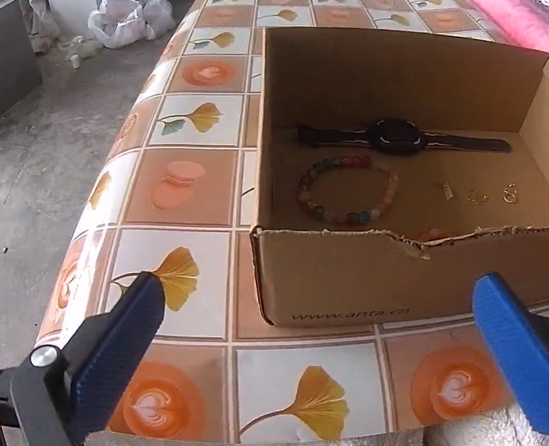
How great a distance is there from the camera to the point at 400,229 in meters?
0.300

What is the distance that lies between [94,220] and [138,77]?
1188mm

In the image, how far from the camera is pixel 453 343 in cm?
23.9

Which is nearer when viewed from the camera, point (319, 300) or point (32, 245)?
point (319, 300)

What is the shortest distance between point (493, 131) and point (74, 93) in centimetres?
141.0

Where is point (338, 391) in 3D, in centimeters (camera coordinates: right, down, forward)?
(3.8, 10.9, 22.6)

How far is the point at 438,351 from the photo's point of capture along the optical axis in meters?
0.237

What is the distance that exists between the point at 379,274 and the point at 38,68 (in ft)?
5.391

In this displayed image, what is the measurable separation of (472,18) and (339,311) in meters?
0.615

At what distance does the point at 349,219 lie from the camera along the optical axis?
301mm

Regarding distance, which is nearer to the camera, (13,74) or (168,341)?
(168,341)

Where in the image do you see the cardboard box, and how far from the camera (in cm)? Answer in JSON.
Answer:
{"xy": [438, 284], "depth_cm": 20.4}

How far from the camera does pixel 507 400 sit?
209 mm

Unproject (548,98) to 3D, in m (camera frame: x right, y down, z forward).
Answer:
(0.284, -0.123, 0.308)

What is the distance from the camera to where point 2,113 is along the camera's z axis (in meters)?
1.213

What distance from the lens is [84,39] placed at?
1487 mm

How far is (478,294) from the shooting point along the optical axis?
10.3 cm

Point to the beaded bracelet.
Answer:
(349,188)

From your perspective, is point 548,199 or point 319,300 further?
point 548,199

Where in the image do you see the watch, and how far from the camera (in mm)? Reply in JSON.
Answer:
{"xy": [398, 136], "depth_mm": 350}
